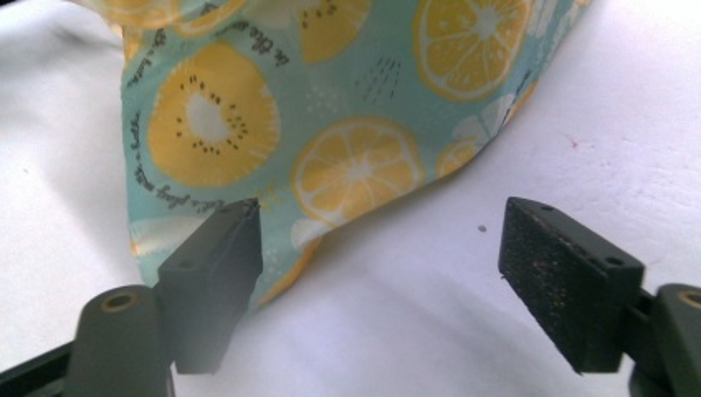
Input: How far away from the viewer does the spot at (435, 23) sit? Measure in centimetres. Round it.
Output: about 10 centimetres
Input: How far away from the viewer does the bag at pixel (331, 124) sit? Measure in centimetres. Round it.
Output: about 11 centimetres
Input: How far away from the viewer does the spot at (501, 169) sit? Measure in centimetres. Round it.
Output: about 16 centimetres
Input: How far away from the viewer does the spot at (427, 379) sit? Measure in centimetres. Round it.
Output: about 11 centimetres
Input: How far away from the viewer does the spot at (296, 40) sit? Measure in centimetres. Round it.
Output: about 11 centimetres
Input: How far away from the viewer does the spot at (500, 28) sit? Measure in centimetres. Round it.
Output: about 11 centimetres
